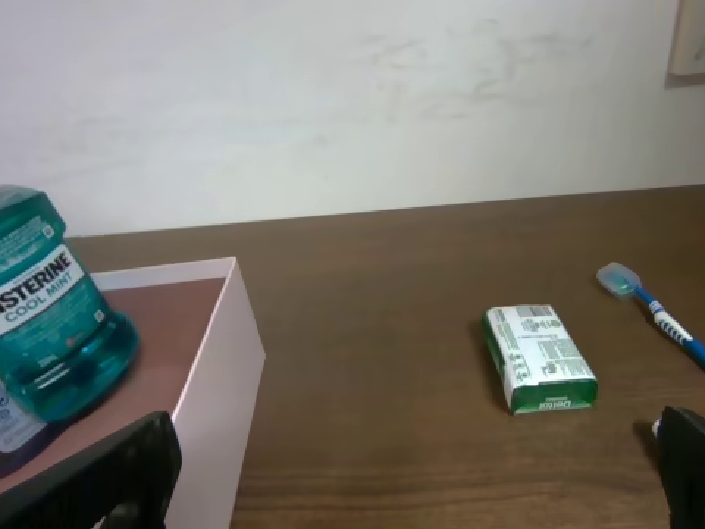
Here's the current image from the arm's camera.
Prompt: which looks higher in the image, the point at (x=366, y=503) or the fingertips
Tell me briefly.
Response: In the image, the fingertips appear higher than the point at (x=366, y=503).

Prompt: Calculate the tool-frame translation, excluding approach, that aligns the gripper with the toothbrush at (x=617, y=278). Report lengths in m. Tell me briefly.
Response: The gripper should go 0.187 metres right and 0.118 metres down.

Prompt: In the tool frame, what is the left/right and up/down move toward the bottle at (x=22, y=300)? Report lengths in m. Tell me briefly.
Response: The gripper should go 0.212 metres left and 0.056 metres down.

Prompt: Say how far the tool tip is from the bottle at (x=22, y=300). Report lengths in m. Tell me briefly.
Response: Around 0.268 metres, I'd say.

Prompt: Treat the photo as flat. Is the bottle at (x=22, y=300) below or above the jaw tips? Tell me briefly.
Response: The bottle at (x=22, y=300) appears above the jaw tips in the photo.

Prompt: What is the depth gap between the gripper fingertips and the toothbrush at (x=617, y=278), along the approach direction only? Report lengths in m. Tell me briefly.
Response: 0.310 metres along the approach axis.

